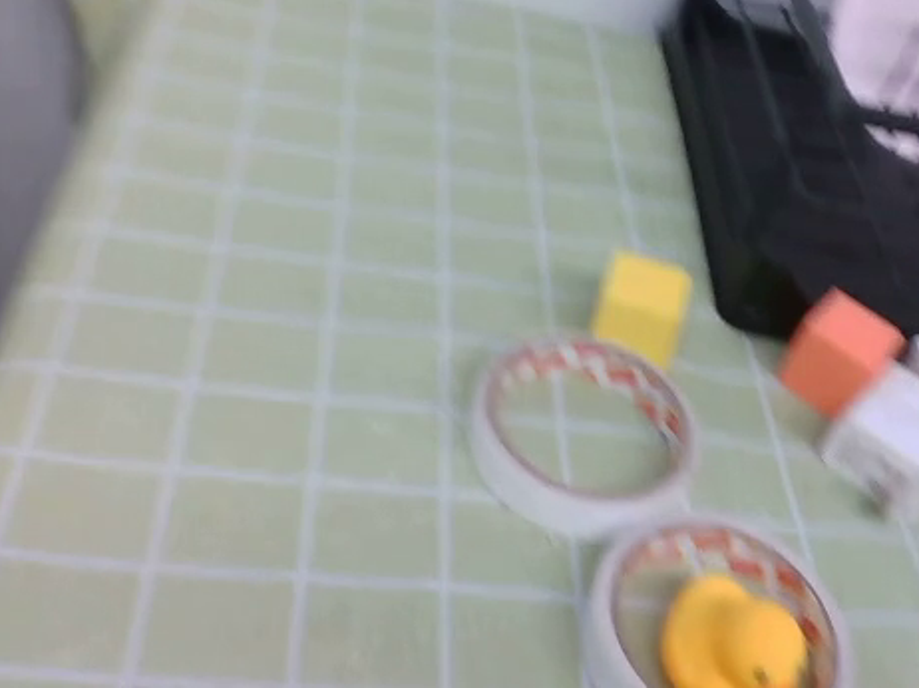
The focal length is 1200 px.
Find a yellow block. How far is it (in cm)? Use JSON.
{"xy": [643, 301], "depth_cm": 50.2}
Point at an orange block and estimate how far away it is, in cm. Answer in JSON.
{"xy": [846, 344], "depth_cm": 52.1}
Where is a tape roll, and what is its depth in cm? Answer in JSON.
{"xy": [559, 508], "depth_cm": 43.8}
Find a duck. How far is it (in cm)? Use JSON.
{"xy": [727, 637], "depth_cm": 39.3}
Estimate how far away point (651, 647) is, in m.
0.415
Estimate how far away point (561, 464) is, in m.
0.470
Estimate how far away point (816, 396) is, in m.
0.535
